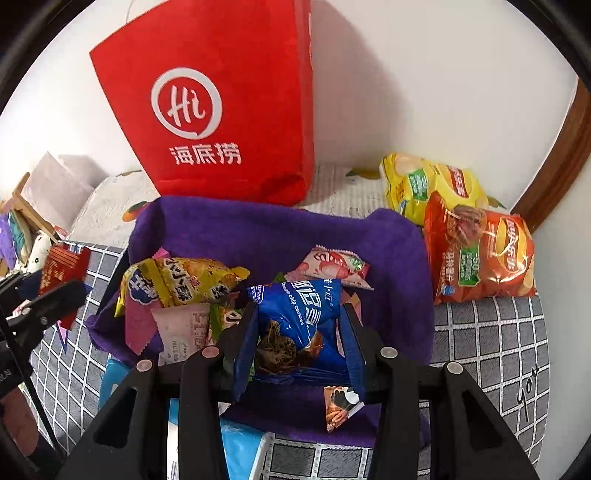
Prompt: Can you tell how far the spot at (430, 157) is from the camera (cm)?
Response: It's about 30.3 cm away.

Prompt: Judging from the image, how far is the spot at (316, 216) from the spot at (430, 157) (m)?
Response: Approximately 0.235 m.

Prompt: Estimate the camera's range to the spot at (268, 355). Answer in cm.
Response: Roughly 10.2 cm from the viewpoint.

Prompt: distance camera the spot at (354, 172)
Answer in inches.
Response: 13.0 in or so.

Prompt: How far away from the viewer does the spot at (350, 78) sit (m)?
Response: That's 0.224 m.

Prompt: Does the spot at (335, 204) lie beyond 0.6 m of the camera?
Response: no

